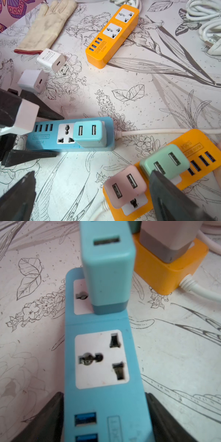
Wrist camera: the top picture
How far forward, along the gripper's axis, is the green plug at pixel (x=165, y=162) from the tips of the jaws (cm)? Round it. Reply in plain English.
For the fingertips to be even with the green plug at pixel (x=165, y=162), the arm must advance 3cm.
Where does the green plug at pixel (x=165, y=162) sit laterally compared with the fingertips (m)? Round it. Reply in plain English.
The sideways correction needed to align the end effector with the green plug at pixel (x=165, y=162) is 0.08m to the right.
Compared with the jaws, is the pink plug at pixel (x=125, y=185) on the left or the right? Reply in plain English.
The lateral correction needed for the pink plug at pixel (x=125, y=185) is to the right.
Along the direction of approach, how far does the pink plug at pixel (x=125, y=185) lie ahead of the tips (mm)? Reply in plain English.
Along the gripper's pointing direction, the pink plug at pixel (x=125, y=185) lies ahead of the fingertips by 20mm.
